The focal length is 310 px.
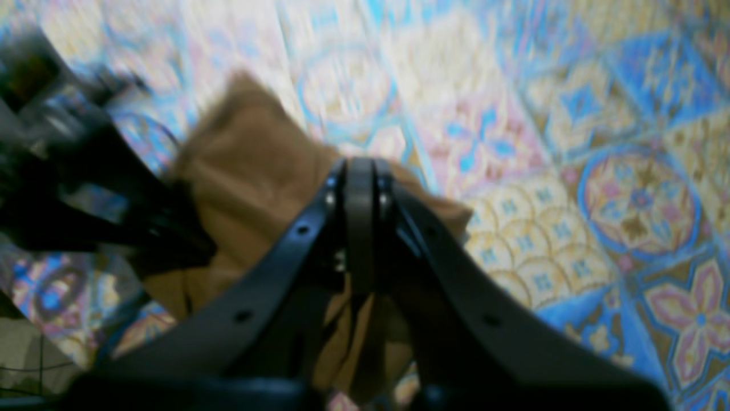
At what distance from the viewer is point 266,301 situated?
0.202 feet

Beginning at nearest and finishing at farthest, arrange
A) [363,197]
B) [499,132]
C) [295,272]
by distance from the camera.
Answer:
1. [295,272]
2. [363,197]
3. [499,132]

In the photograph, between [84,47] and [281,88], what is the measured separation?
21.6 cm

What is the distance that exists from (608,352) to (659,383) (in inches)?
1.30

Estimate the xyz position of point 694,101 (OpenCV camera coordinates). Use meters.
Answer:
(0.274, -0.086, 0.255)

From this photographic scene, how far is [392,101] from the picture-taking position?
0.272 meters

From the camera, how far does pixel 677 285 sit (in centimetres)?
21.1

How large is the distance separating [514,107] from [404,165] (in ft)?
0.356

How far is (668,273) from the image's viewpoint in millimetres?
213

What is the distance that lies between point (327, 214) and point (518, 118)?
0.763ft

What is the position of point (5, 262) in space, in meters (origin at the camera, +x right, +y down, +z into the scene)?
(-0.287, 0.046, 0.244)

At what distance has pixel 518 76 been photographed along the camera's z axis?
27.3cm

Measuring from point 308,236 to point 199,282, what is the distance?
0.560ft

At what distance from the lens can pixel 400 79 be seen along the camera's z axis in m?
0.279

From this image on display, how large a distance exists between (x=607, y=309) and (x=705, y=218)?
105 millimetres

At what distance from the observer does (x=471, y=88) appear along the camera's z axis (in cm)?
27.2

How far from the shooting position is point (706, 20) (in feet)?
0.924

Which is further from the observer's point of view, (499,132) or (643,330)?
(499,132)

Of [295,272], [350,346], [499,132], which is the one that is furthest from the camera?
[499,132]

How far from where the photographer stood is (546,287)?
0.216m

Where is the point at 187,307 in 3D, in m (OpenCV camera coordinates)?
(-0.121, 0.069, 0.212)

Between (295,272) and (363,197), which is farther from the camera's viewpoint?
(363,197)
